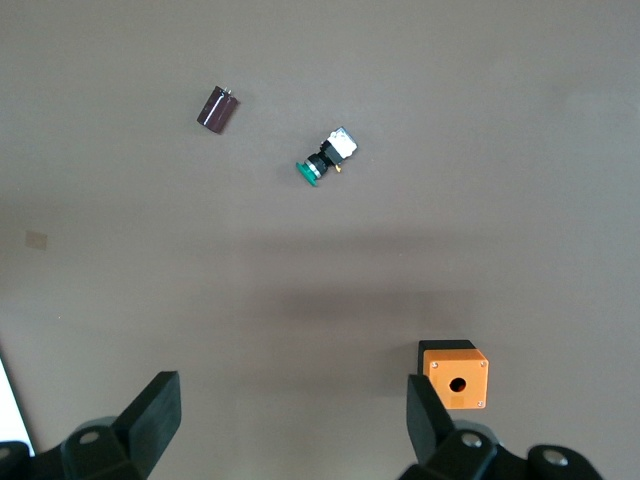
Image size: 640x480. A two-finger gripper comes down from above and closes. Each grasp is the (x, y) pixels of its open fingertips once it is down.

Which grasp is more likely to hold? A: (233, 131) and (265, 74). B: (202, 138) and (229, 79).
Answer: B

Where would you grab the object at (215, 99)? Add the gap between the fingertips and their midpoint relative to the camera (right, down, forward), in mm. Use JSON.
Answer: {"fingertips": [[201, 100], [236, 122]], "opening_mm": 52, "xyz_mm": [-133, -168, 499]}

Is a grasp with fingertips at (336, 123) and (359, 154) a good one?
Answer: Yes

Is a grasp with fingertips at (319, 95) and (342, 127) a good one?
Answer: No

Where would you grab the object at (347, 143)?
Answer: [[313, 140], [341, 176]]

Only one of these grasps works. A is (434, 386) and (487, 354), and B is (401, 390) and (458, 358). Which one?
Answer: A

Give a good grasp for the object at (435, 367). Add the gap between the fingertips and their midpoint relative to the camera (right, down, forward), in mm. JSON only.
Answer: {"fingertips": [[431, 384], [488, 353]], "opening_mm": 90, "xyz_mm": [190, 177, 534]}

